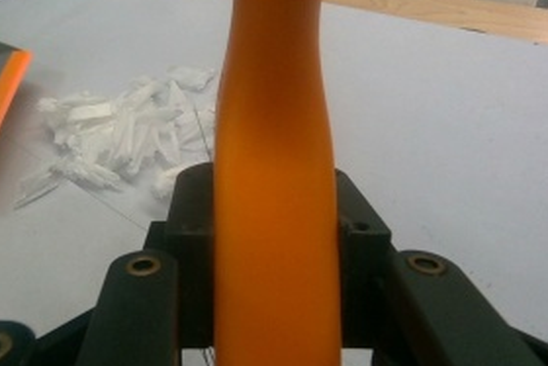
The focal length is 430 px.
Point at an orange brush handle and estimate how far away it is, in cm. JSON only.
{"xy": [276, 259], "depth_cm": 7.4}
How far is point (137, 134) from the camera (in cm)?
29.0
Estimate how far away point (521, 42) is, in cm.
33.0
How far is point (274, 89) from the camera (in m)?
0.08
